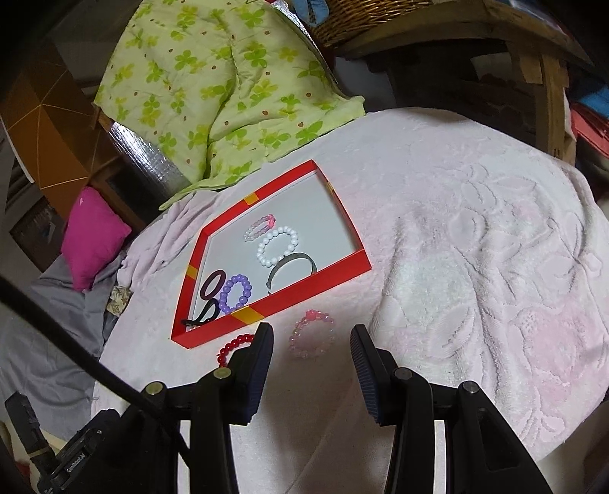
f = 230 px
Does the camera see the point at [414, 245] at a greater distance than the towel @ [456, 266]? Yes.
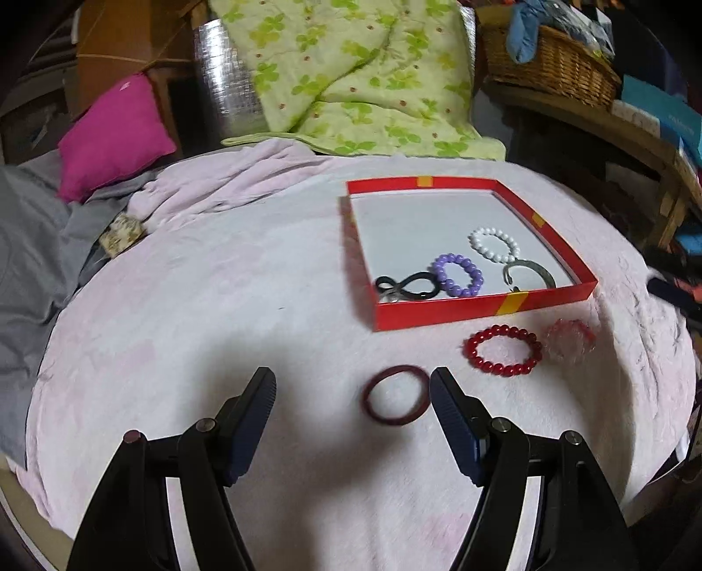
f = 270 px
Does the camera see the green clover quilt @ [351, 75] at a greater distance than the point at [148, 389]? Yes.
